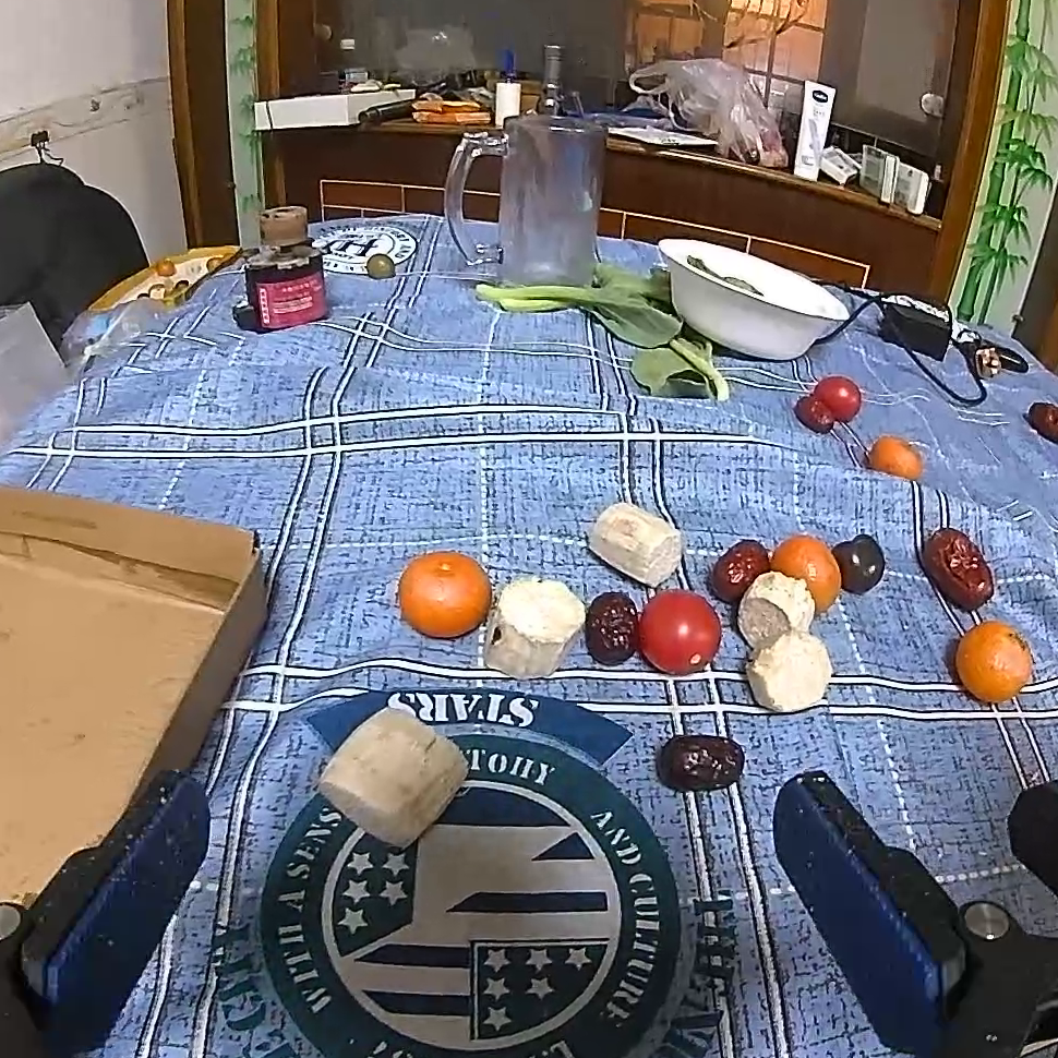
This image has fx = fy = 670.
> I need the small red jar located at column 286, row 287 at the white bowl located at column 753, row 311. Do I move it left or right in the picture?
right
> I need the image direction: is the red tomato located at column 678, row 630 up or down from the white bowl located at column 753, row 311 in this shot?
down
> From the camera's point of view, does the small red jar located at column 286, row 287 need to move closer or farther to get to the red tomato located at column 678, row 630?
closer
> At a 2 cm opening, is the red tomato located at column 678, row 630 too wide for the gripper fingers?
yep
